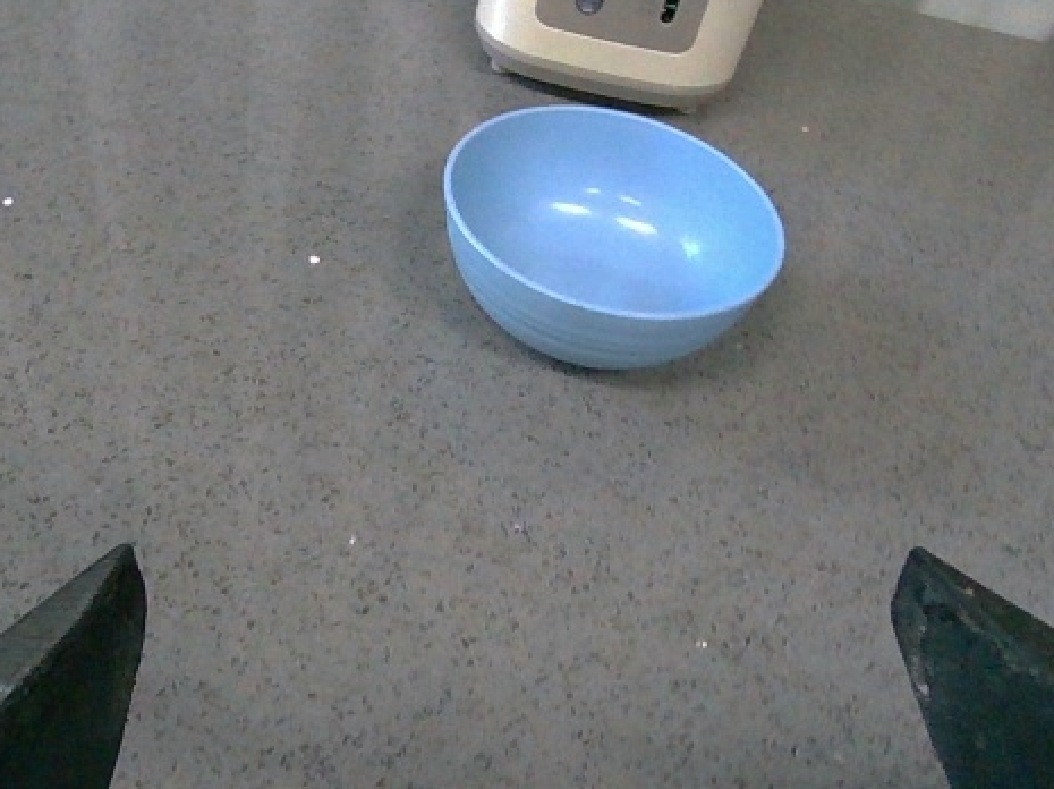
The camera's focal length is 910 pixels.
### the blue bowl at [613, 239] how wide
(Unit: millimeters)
127 mm

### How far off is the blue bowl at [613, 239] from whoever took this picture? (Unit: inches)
15.6 in

